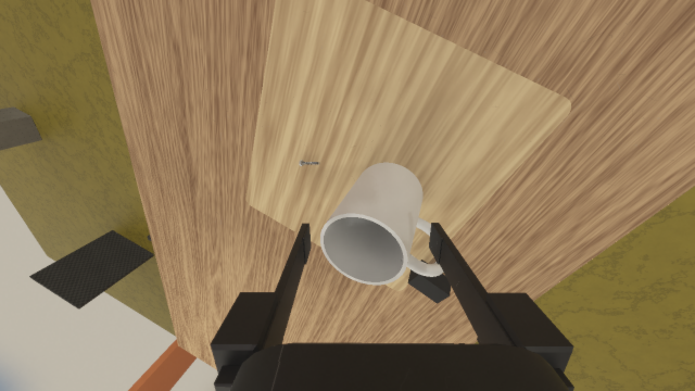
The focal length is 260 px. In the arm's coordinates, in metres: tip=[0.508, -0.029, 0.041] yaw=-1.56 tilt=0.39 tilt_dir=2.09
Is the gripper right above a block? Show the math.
Block: pixel (431, 286)
Spot straight below the gripper: (404, 160)
Gap right in the image ~ 0.048 m
Gap up in the image ~ -0.134 m
Image right, in the arm's axes = (cos(yaw), sin(yaw)) = (cos(-1.56), sin(-1.56)) = (0.011, -1.000)
Image up, in the arm's axes = (-sin(yaw), cos(yaw)) = (1.000, 0.011)
Move = gap right * image right + gap up * image up = 0.048 * (0.011, -1.000) + (-0.134) * (1.000, 0.011) = (-0.133, -0.049) m
Goal = tip + move = (0.508, -0.029) + (-0.133, -0.049) = (0.375, -0.078) m
Length of the move = sqrt((-0.133)**2 + (-0.049)**2) = 0.142 m
Lined up (within 0.02 m)? 0.142 >= 0.02, so no
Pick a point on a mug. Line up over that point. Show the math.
Mug: pixel (368, 241)
Spot straight below the gripper: (404, 160)
Gap right in the image ~ -0.020 m
Gap up in the image ~ -0.071 m
Image right, in the arm's axes = (cos(yaw), sin(yaw)) = (cos(-1.56), sin(-1.56)) = (0.011, -1.000)
Image up, in the arm's axes = (-sin(yaw), cos(yaw)) = (1.000, 0.011)
Move = gap right * image right + gap up * image up = -0.020 * (0.011, -1.000) + (-0.071) * (1.000, 0.011) = (-0.071, 0.019) m
Goal = tip + move = (0.508, -0.029) + (-0.071, 0.019) = (0.437, -0.010) m
Length of the move = sqrt((-0.071)**2 + 0.019**2) = 0.073 m
Lined up to begin with (within 0.02 m)? 0.073 >= 0.02, so no
